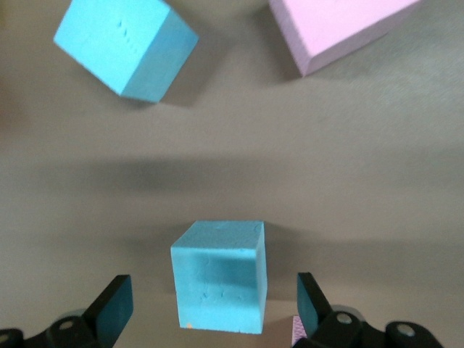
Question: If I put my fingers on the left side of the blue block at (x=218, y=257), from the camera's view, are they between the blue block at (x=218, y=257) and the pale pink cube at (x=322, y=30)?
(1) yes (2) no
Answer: 2

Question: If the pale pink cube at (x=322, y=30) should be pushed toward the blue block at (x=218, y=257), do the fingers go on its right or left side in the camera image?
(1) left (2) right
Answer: 2

